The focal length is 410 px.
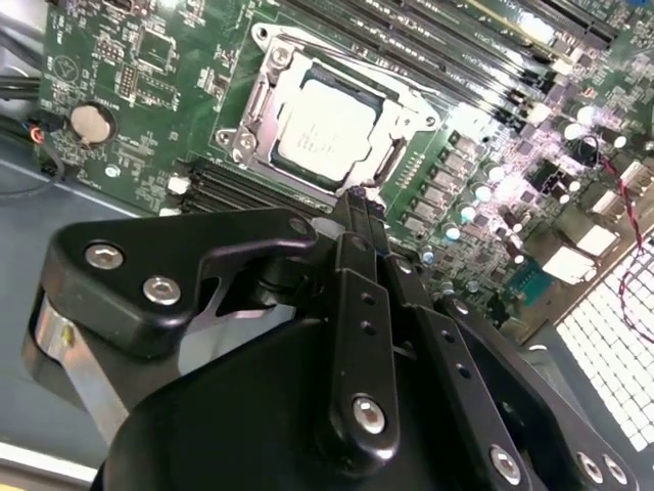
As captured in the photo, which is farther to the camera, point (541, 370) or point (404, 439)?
point (541, 370)

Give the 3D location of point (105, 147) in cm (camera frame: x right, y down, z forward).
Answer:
(-12.2, -5.3, 22.4)

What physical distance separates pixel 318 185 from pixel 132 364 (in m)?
0.168

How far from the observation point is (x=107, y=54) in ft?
0.655

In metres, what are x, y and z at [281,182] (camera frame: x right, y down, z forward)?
(-0.025, -0.034, 0.229)

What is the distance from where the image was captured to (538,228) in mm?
238

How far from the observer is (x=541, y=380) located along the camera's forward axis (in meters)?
0.099

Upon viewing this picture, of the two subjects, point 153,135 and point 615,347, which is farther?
point 153,135

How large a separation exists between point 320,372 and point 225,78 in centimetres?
17.5

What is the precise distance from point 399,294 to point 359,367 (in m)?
0.041

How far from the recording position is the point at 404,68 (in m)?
0.196

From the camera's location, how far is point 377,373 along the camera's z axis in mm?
71

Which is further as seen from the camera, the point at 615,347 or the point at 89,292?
the point at 615,347

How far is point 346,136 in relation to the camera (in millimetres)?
208

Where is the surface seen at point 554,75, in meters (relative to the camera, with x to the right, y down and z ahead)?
(0.104, -0.077, 0.183)

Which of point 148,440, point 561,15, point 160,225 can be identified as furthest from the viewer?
point 561,15

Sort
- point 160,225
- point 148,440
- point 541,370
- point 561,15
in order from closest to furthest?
point 148,440 < point 160,225 < point 561,15 < point 541,370

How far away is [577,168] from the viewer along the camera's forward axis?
0.720 feet

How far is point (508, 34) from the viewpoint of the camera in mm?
188

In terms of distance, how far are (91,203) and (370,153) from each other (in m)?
0.160

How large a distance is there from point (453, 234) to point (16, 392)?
0.211 m

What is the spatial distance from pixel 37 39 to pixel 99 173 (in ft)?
0.241

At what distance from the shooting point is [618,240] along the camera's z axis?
21.0 cm
